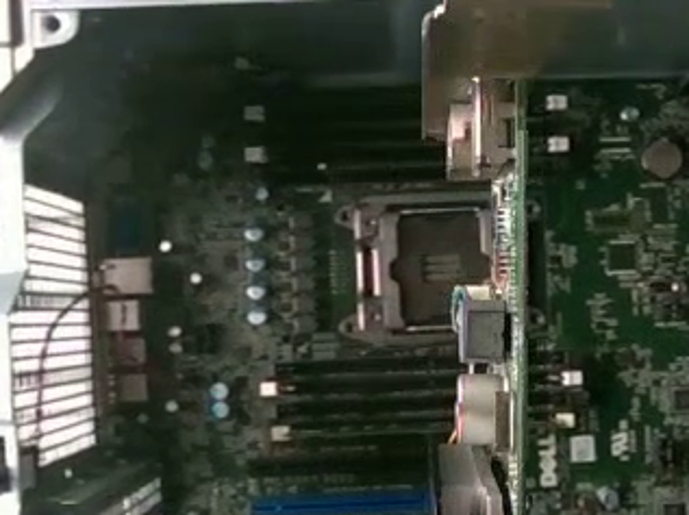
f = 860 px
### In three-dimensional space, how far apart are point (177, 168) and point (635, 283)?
That's roughly 0.238 m.

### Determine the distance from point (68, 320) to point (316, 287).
Around 0.118 m.

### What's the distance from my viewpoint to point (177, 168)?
0.445 m from the camera.

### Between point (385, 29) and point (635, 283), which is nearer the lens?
Point (385, 29) is nearer the lens.

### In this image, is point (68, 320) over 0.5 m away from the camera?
No

